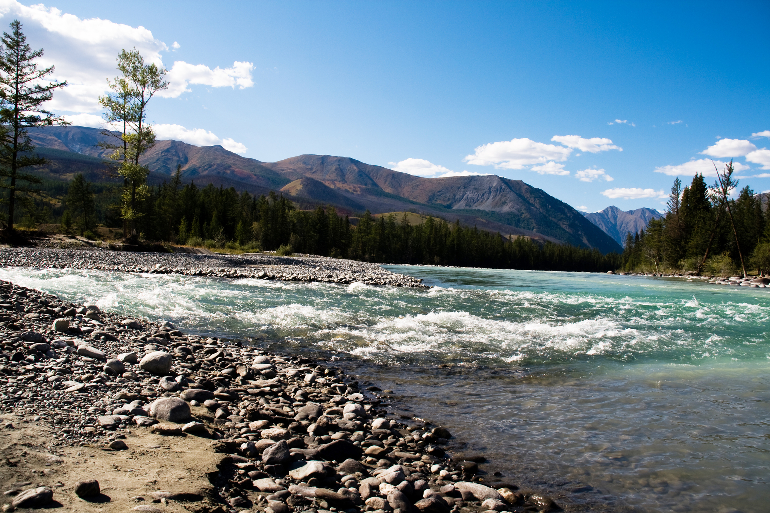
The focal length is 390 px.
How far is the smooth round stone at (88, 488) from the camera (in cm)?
241.0
